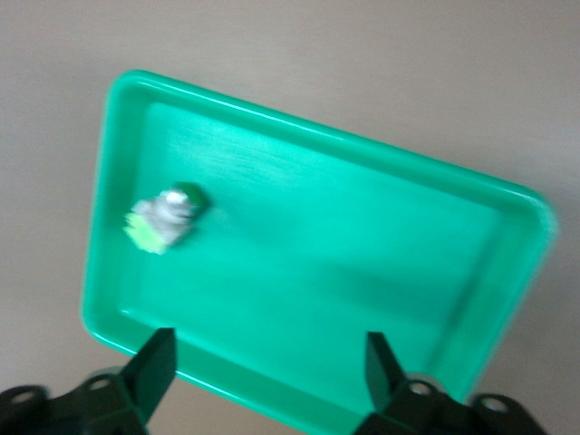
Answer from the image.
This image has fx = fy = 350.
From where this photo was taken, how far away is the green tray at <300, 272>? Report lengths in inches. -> Approximately 11.7 inches
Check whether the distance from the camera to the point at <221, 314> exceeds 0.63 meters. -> No
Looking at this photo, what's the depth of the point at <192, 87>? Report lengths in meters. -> Approximately 0.257 meters
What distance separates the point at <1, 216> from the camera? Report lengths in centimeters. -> Approximately 35.2 centimeters
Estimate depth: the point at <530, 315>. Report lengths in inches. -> Approximately 10.5 inches
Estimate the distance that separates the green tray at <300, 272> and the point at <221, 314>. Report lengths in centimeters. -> Approximately 8.8 centimeters
